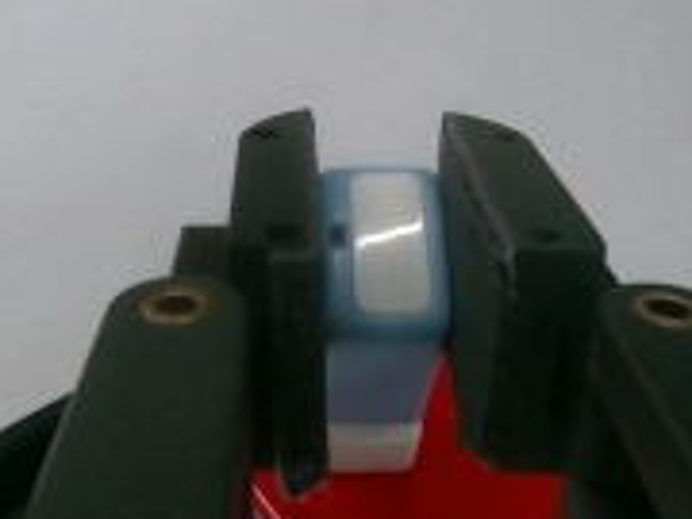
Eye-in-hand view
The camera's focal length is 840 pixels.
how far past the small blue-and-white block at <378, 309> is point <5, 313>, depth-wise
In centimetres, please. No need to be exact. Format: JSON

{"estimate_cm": 7}

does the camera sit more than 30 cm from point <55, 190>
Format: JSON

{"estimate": false}

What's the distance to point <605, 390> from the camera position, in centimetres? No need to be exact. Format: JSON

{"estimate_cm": 8}

